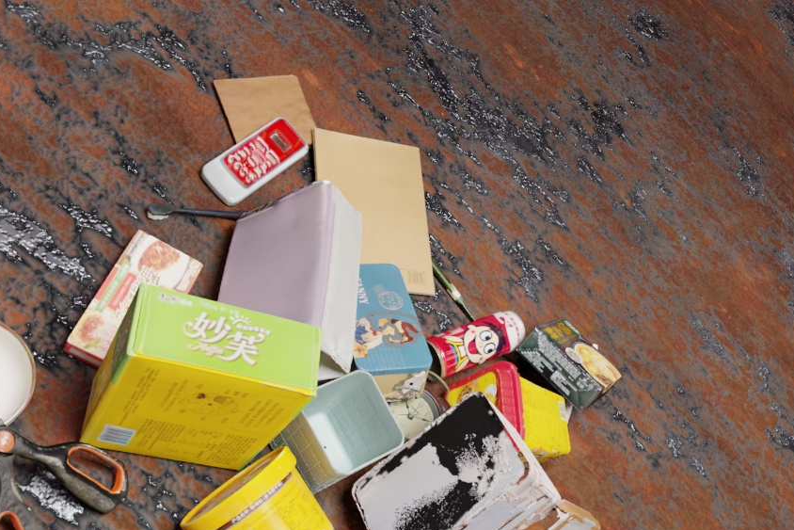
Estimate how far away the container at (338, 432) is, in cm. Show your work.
Edge pixels: (271, 447), (378, 388)
Physical size across the view: about 12.5 cm
Size in the image = sqrt((378 - 271)^2 + (447 - 388)^2) = 122 px
Focal length: about 860 px
Distance from the camera = focal length * physical size / size in the image = 860 * 12.5 / 122 = 88.1 cm
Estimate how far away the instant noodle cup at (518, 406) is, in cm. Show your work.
Edge pixels: (452, 381), (569, 453)
Physical size across the view: about 16.2 cm
Size in the image = sqrt((569 - 452)^2 + (453 - 381)^2) = 137 px
Distance from the camera = focal length * physical size / size in the image = 860 * 16.2 / 137 = 101.7 cm
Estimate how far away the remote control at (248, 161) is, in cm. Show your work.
Edge pixels: (211, 190), (297, 130)
Physical size across the view: about 12.4 cm
Size in the image = sqrt((297 - 211)^2 + (190 - 130)^2) = 105 px
Distance from the camera = focal length * physical size / size in the image = 860 * 12.4 / 105 = 101.6 cm
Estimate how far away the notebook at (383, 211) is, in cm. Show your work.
Edge pixels: (394, 142), (410, 293)
Physical size across the view: about 19.0 cm
Size in the image = sqrt((410 - 394)^2 + (293 - 142)^2) = 152 px
Distance from the camera = focal length * physical size / size in the image = 860 * 19.0 / 152 = 107.5 cm
